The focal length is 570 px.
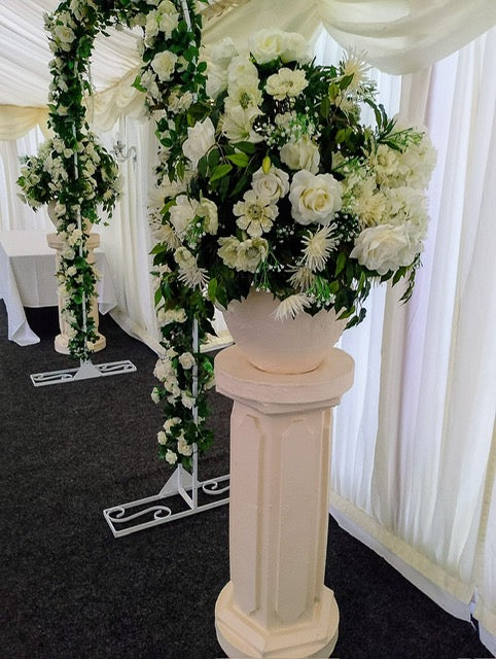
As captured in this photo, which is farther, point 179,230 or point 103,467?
point 103,467

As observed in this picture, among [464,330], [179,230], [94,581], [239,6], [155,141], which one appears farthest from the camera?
[155,141]

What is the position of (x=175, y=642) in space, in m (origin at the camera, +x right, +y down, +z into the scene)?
(-0.24, 1.02, 1.84)

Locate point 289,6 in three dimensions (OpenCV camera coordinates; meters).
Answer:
(0.16, -1.27, 2.23)

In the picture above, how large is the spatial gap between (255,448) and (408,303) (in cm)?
83

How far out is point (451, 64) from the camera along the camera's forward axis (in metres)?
1.76

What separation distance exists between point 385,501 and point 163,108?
5.63 ft

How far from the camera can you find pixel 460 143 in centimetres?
174

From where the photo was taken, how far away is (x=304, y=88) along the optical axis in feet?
3.76

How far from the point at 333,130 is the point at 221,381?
648mm

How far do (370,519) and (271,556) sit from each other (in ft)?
2.97

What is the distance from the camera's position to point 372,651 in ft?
5.93

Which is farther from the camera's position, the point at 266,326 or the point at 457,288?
the point at 457,288

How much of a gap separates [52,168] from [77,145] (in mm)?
239

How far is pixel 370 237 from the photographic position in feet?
3.70

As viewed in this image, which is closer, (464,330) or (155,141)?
(464,330)

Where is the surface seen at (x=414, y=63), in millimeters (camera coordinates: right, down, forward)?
(496, -794, 1693)

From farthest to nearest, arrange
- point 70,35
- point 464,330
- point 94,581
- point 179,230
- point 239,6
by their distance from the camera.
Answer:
point 70,35 → point 239,6 → point 94,581 → point 464,330 → point 179,230

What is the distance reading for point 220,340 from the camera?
4992mm

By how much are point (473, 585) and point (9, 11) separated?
13.7 ft

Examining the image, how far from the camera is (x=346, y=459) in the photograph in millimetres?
2395

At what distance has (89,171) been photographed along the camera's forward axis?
3650 millimetres

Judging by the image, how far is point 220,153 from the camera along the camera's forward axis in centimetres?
117
